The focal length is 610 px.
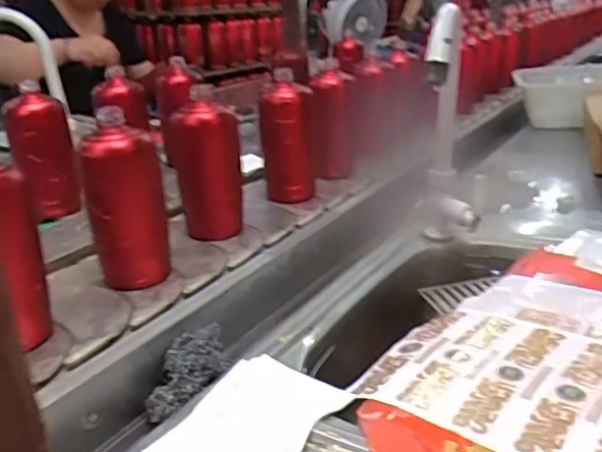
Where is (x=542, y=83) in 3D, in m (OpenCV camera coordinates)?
(0.559, -0.328, 1.421)

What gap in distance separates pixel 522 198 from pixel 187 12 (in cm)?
131.3

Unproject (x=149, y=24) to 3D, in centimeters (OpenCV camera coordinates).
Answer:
(-49.2, -65.4, 200.2)

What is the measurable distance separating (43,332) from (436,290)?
0.44 meters

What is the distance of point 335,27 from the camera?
2.30 meters

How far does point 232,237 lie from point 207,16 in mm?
1408

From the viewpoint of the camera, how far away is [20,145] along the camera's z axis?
2.679ft

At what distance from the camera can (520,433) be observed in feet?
1.45

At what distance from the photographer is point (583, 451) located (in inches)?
16.64

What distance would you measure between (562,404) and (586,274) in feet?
0.86

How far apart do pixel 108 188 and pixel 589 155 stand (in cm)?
92.0

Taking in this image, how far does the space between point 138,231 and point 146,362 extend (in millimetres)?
163

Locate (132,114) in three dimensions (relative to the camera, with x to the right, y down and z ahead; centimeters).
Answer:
(-26.4, -17.4, 96.3)

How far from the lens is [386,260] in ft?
2.65

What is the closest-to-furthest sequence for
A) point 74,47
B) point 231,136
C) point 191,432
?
1. point 191,432
2. point 231,136
3. point 74,47

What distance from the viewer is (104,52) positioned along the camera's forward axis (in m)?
1.41

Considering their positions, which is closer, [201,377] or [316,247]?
[201,377]

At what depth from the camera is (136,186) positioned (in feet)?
2.10

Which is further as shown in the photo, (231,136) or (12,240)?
(231,136)

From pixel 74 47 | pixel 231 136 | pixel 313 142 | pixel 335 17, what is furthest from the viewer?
pixel 335 17

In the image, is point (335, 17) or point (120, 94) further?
point (335, 17)

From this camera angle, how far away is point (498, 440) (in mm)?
438

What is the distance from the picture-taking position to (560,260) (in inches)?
28.93
